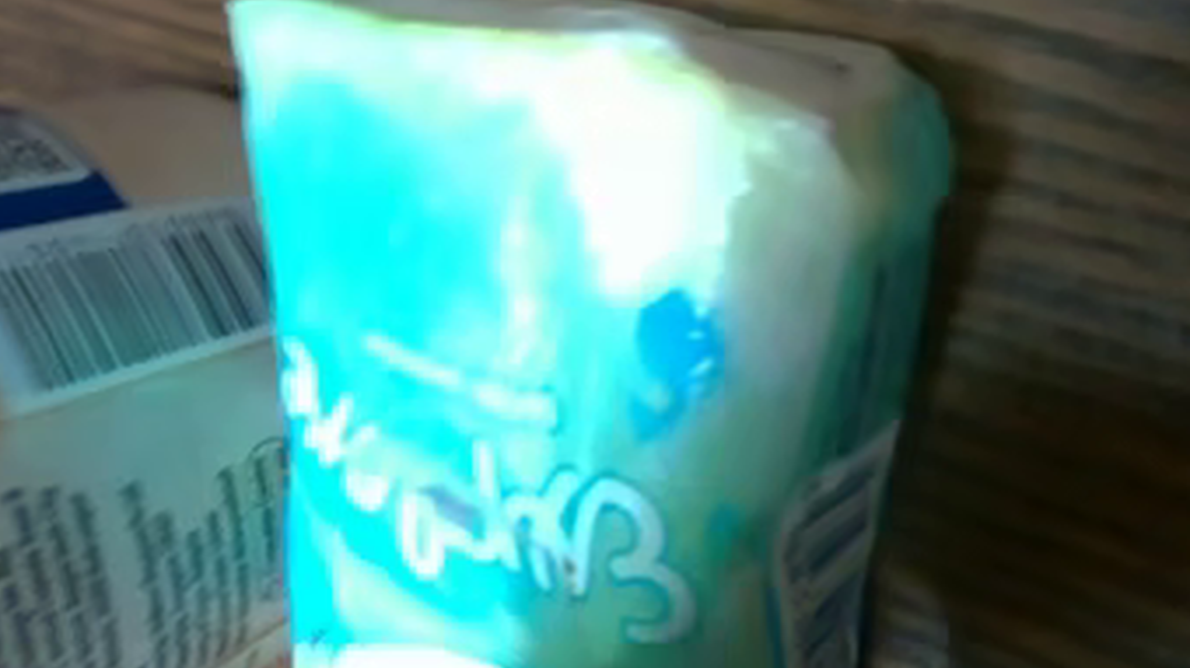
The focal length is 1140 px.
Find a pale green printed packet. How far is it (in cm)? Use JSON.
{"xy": [596, 190], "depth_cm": 7.4}
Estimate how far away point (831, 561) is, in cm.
8.8
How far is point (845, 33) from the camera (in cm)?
9.1
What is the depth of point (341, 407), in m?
0.09
